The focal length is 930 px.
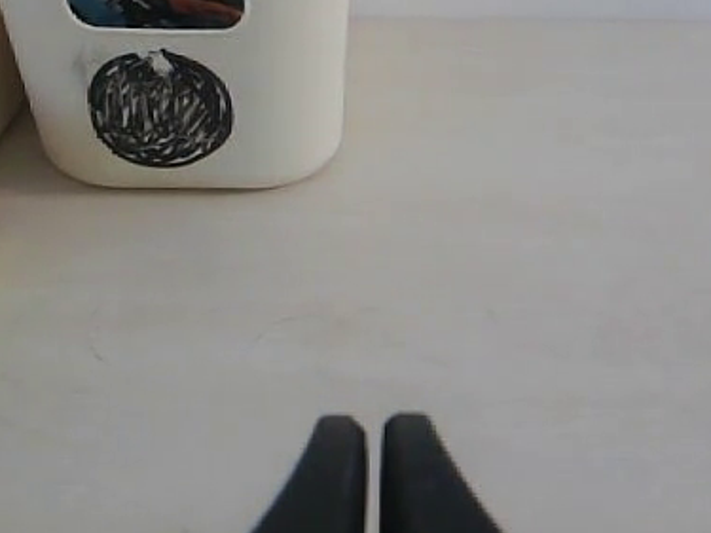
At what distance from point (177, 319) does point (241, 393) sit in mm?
54

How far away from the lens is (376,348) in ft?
1.27

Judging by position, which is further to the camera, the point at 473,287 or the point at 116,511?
the point at 473,287

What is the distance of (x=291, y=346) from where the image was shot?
1.279ft

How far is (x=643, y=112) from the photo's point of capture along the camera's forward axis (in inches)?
21.67

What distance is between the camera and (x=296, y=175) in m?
0.48

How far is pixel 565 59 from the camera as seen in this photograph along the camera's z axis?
1.998 ft

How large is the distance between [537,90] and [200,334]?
11.33 inches

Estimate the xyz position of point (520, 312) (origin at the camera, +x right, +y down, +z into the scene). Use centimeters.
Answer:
(7.2, 2.0, 40.6)

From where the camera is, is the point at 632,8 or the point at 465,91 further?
the point at 632,8

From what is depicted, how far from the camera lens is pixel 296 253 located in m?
0.44

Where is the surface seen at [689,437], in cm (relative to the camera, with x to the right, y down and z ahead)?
(12.5, 6.4, 34.9)

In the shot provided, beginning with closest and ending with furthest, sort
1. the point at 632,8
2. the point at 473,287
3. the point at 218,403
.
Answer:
the point at 218,403 → the point at 473,287 → the point at 632,8

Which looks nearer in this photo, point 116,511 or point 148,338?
point 116,511

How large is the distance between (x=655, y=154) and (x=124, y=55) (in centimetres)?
28.7

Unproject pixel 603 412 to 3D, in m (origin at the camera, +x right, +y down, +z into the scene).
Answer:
(0.095, 0.056, 0.359)

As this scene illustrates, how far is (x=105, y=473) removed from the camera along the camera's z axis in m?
0.34

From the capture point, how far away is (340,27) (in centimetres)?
45.1

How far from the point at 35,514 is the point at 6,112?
10.73 inches

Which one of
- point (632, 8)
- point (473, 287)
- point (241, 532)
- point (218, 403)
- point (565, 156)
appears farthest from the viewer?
point (632, 8)

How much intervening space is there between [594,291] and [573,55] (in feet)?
0.83

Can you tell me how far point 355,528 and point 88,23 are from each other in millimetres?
387

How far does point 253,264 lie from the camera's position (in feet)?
1.42
